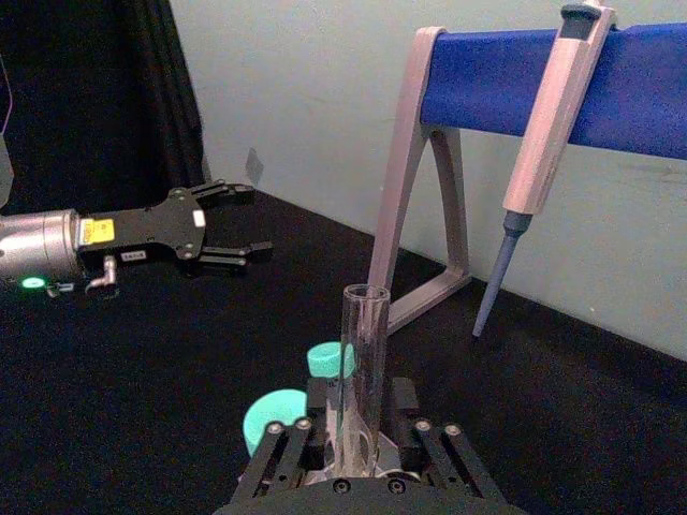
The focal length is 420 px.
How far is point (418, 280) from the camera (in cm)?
51.5
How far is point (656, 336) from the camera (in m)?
0.385
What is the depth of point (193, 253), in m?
0.336
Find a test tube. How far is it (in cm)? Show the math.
Pixel: (359, 356)
Edge pixels: (340, 379), (382, 382)
Size in pixels = sqrt((382 - 340)^2 + (382 - 379)^2) = 42 px
Physical size ≈ 1.5 cm
Distance = focal length * physical size / size in pixels = 420 * 1.5 / 42 = 15.0 cm
